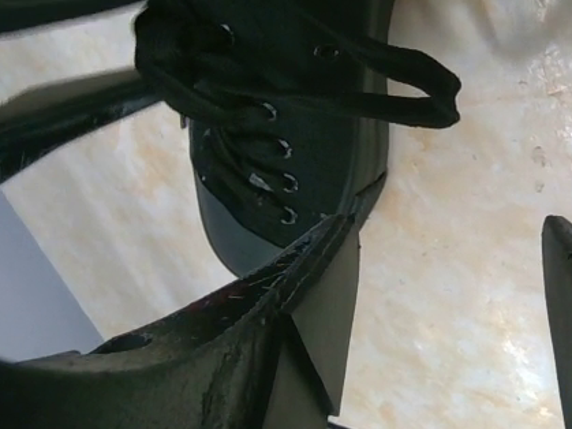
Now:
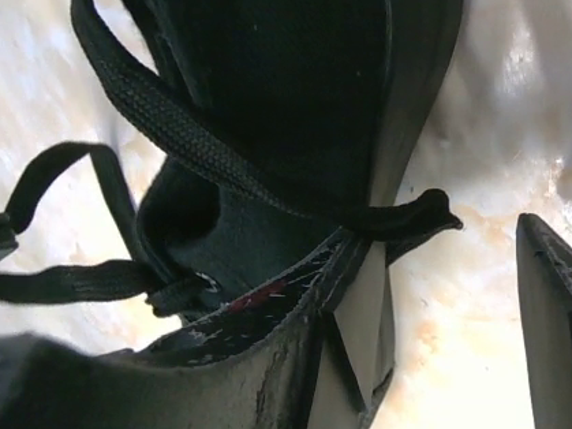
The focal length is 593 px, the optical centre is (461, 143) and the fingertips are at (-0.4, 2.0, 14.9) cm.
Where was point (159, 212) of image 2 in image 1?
out of view
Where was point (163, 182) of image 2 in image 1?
out of view
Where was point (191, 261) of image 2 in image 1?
[205, 1]
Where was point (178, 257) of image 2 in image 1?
out of view
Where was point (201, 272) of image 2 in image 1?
[211, 13]
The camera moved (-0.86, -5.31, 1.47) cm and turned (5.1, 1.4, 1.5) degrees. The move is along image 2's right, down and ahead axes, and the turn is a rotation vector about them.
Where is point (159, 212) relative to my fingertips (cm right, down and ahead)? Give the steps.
Same point in image 1: out of view, so can't triangulate
Depth ≈ 15.1 cm
Right of the camera = (x - centre x) · depth / focal length = (159 - 461) · 15.1 / 593 = -7.7 cm
Down from the camera = (y - centre y) · depth / focal length = (212 - 143) · 15.1 / 593 = 1.8 cm
Offset = (right, down, depth) - fingertips = (-7.7, 1.8, 15.1) - (-0.4, 2.0, 14.9) = (-7.3, -0.2, 0.2) cm
Would closing now pinch that exact spot? no
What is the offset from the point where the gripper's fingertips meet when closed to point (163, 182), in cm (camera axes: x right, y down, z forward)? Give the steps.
Same point in image 1: out of view, so can't triangulate
Depth ≈ 14.9 cm
Right of the camera = (x - centre x) · depth / focal length = (163 - 461) · 14.9 / 593 = -7.5 cm
Down from the camera = (y - centre y) · depth / focal length = (182 - 143) · 14.9 / 593 = 1.0 cm
Offset = (right, down, depth) - fingertips = (-7.5, 1.0, 14.9) - (-0.4, 2.0, 14.9) = (-7.1, -1.0, 0.0) cm
Would closing now pinch that exact spot? no
